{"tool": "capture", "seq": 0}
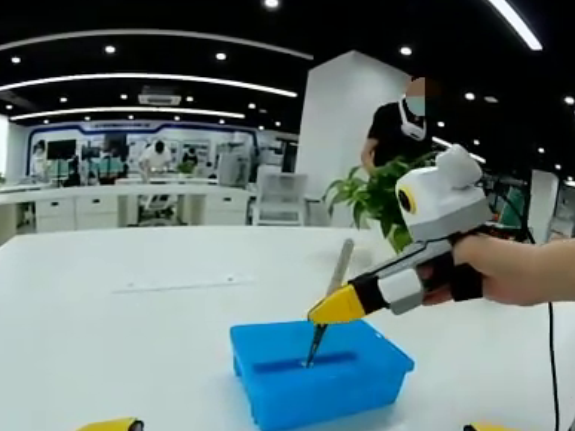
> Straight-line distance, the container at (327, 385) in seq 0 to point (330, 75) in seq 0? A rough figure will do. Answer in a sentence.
The distance of the container at (327, 385) in seq 0 from point (330, 75) in seq 0 is about 3.8 m.
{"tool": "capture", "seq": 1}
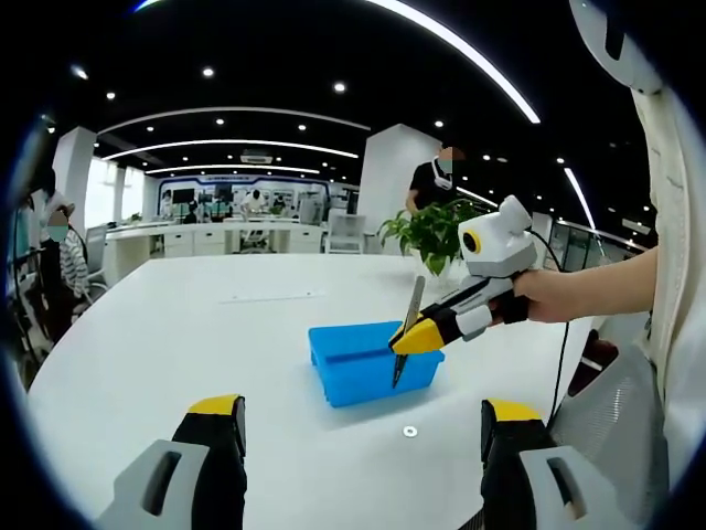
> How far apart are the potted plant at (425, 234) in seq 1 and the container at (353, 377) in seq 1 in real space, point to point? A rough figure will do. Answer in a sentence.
The estimated distance from the container at (353, 377) in seq 1 to the potted plant at (425, 234) in seq 1 is 0.6 m.
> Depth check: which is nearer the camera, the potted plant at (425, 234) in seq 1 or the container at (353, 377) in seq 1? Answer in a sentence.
Of the potted plant at (425, 234) in seq 1 and the container at (353, 377) in seq 1, the lower depth value goes to the container.
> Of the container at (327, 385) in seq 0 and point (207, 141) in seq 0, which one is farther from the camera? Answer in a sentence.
Between point (207, 141) in seq 0 and the container at (327, 385) in seq 0, the one lying at greater depth is point (207, 141) in seq 0.
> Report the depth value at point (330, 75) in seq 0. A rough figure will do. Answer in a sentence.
Measured from the camera, point (330, 75) in seq 0 is 3.5 m away.
